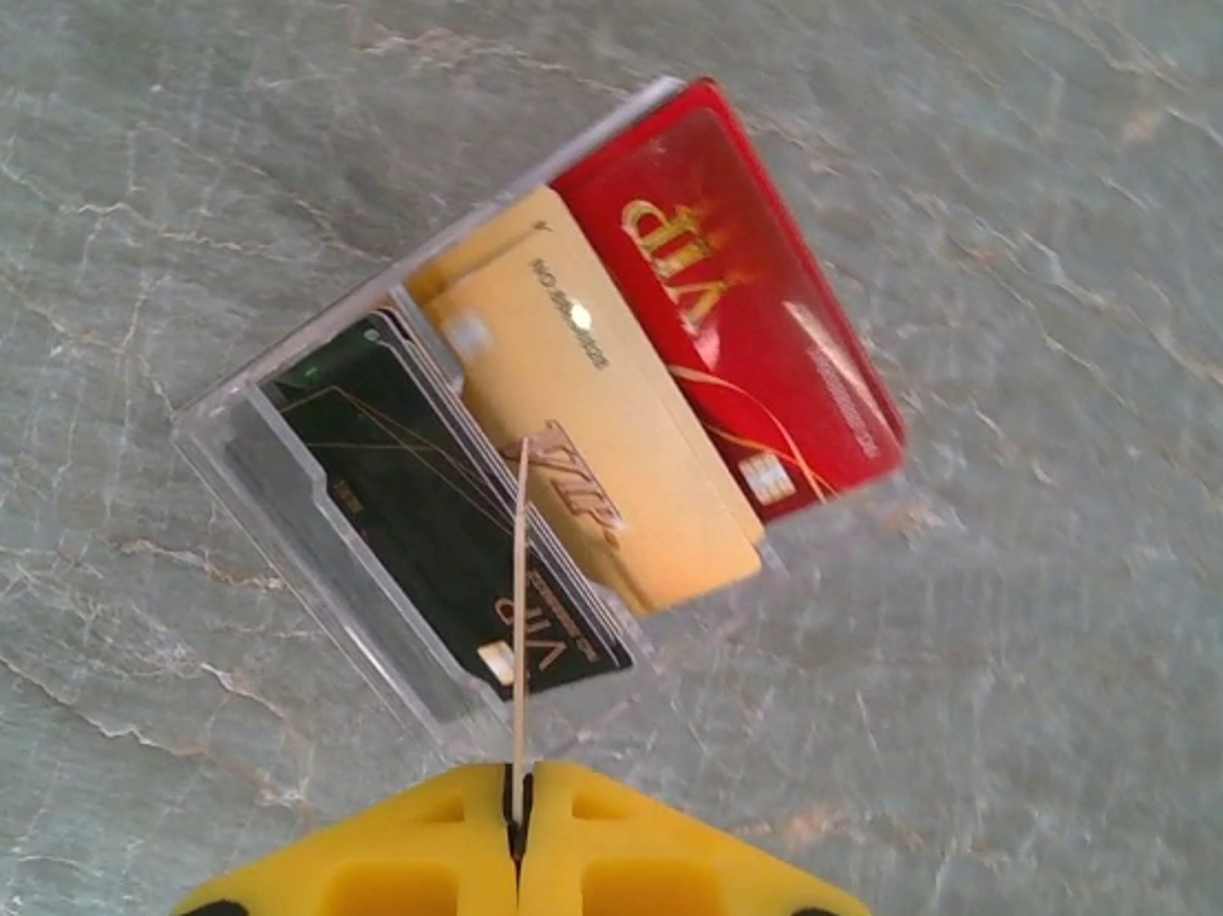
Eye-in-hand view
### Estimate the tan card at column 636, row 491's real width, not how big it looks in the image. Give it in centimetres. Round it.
Close to 3 cm.

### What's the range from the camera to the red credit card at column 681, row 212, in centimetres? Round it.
Maybe 17 cm.

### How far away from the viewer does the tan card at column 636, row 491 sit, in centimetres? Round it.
It's about 19 cm away.

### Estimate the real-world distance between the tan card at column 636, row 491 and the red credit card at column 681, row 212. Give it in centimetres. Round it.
Around 6 cm.

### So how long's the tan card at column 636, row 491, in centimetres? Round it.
It measures roughly 9 cm.

